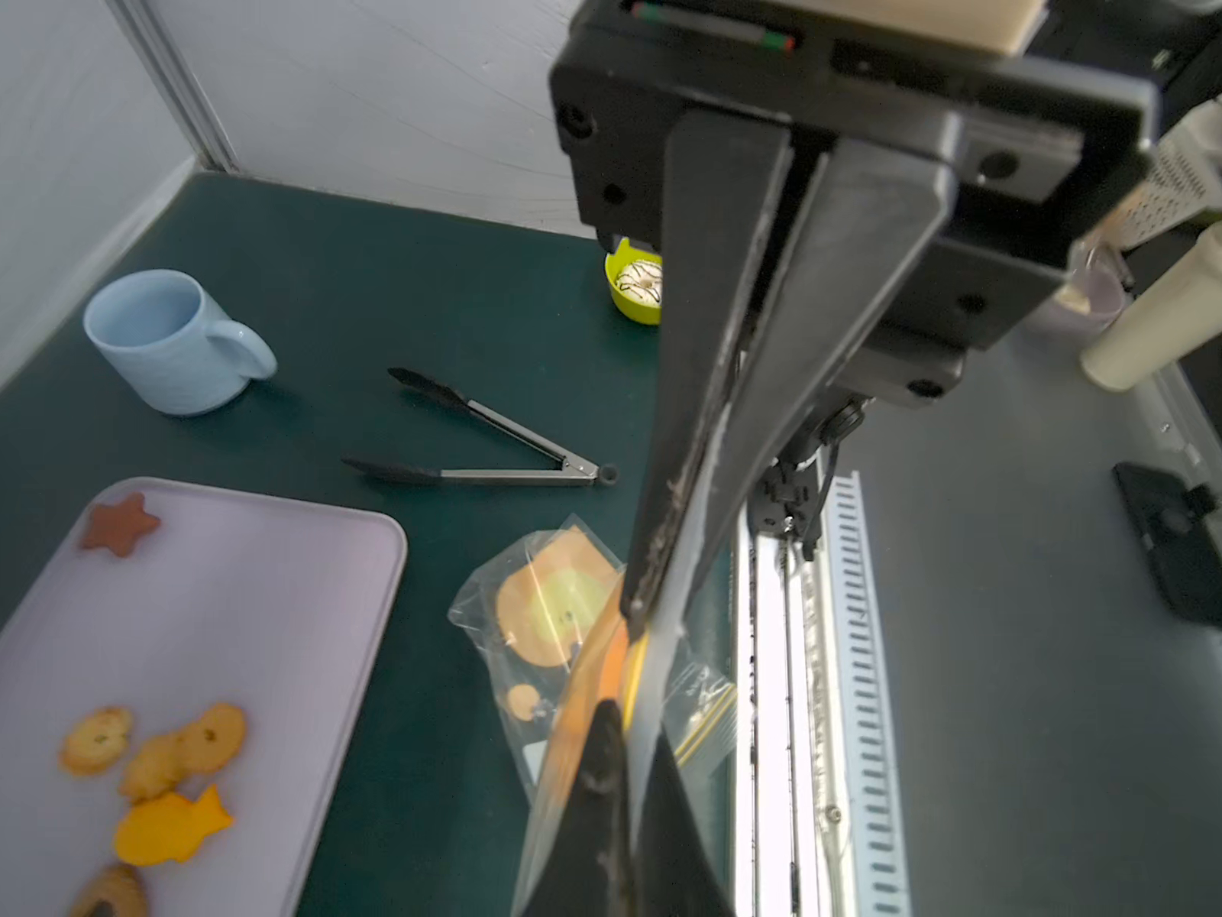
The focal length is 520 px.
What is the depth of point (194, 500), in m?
0.452
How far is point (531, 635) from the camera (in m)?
0.414
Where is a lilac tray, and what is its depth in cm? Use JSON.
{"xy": [242, 609], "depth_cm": 41.4}
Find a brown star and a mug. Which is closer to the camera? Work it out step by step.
Brown star: at (120, 523), depth ≈ 42.3 cm
Mug: at (160, 329), depth ≈ 47.6 cm
Depths: 42.3 < 47.6
Answer: brown star
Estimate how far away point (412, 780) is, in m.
0.373
